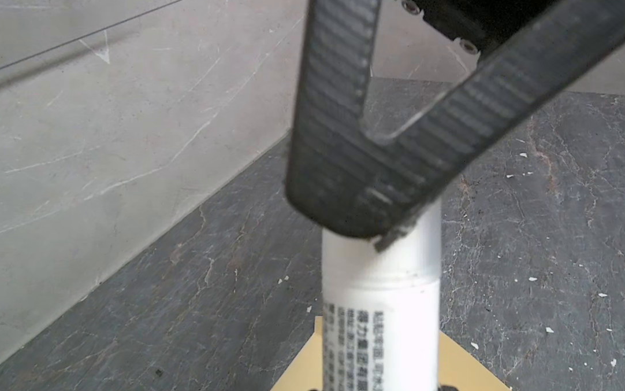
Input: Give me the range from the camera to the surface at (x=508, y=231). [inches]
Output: Approximately 14.7 inches.
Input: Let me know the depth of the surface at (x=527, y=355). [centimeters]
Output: It's 27.7 centimeters away.
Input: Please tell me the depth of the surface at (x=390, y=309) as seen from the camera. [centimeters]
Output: 7.1 centimeters from the camera.
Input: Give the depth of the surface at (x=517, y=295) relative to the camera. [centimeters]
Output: 31.7 centimeters from the camera.
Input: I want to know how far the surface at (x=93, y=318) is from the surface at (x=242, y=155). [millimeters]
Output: approx 296 millimeters
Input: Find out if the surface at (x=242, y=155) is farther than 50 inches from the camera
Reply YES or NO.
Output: NO
